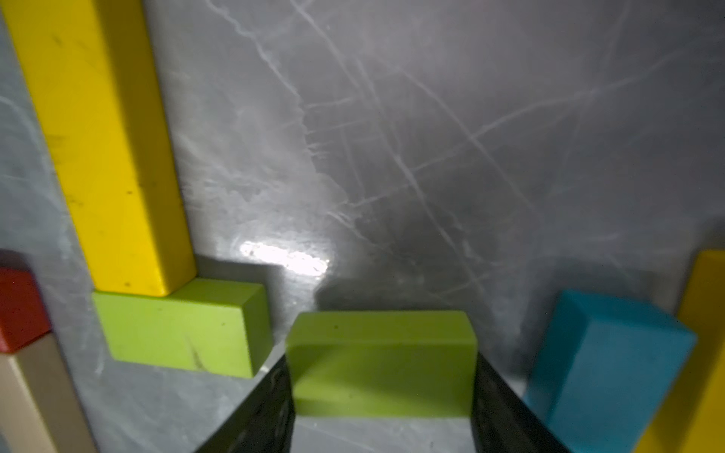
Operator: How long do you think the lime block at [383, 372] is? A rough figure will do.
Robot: Approx. 6 cm
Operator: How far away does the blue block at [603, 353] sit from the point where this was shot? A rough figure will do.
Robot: Approx. 8 cm
